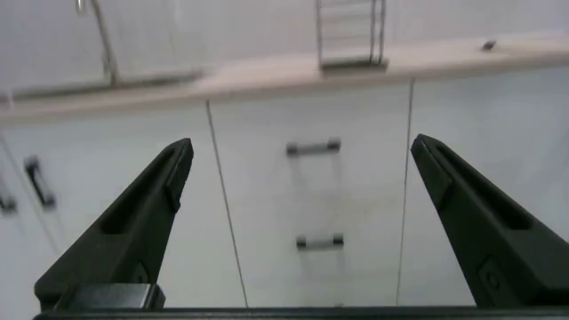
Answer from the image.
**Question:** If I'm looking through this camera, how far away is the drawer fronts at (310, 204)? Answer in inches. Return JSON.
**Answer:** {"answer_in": 24.2}

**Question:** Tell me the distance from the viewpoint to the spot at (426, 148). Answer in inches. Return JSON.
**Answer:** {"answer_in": 4.7}

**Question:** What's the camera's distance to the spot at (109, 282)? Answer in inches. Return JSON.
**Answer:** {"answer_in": 2.6}

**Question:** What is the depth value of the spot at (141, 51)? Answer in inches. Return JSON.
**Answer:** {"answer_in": 40.5}

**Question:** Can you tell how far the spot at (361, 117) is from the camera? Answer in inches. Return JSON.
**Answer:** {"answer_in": 21.6}

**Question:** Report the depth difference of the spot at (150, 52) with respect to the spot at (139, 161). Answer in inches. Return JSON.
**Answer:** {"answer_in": 18.6}

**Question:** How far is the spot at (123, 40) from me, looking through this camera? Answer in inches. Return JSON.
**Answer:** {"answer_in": 39.9}

